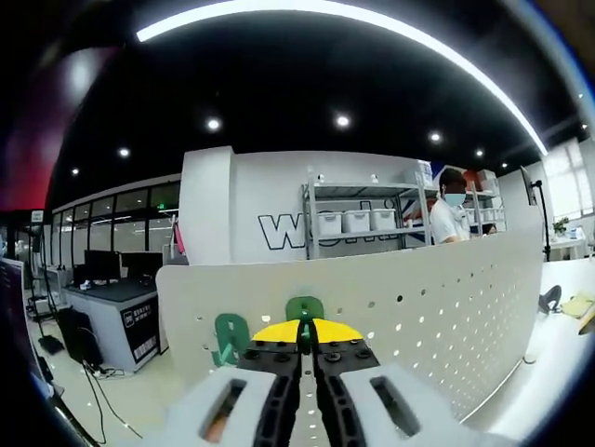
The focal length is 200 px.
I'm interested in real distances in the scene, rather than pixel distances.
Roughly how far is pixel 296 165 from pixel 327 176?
0.485m

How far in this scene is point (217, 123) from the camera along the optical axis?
1908 millimetres

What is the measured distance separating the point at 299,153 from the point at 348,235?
4.828ft

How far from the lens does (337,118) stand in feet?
7.498

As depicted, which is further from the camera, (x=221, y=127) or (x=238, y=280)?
(x=221, y=127)

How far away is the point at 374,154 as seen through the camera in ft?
9.668

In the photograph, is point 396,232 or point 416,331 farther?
point 396,232

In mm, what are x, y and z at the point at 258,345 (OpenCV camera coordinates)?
(-19, 51, 73)

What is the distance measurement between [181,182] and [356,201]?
2.474 m

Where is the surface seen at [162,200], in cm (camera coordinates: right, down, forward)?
(-247.0, -48.0, 280.2)

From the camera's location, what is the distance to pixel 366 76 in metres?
1.695

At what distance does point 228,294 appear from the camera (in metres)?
0.124

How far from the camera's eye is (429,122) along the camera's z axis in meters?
2.355

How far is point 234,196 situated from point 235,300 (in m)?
2.606

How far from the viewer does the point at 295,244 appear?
2.583 m

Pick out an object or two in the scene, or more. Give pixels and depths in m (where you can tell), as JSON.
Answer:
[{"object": "white pegboard", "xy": [446, 307], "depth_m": 0.139}, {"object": "shelf rack", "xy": [358, 227], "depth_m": 2.113}, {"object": "mask", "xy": [455, 199]}, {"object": "green hook", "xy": [304, 309], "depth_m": 0.122}]

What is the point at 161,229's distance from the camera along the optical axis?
2.743 m

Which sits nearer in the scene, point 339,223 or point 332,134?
point 339,223
